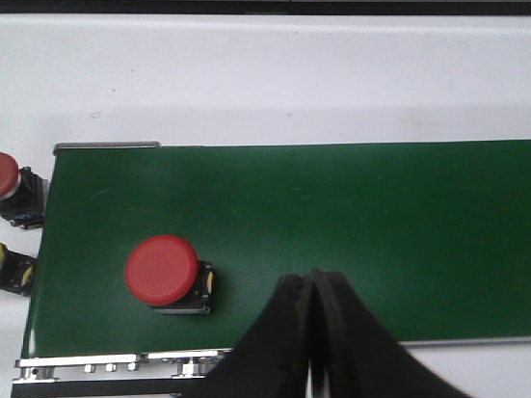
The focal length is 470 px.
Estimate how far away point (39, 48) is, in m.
0.465
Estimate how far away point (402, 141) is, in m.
0.440
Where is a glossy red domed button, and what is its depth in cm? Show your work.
Pixel: (161, 265)
Edge pixels: (145, 302), (177, 236)
Size in the image = √((177 − 145)² + (302 − 236)²) = 73 px
Physical size ≈ 4.1 cm
Depth = focal length × physical size / size in the image = 470 × 4.1 / 73 = 26.4 cm
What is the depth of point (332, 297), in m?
0.102
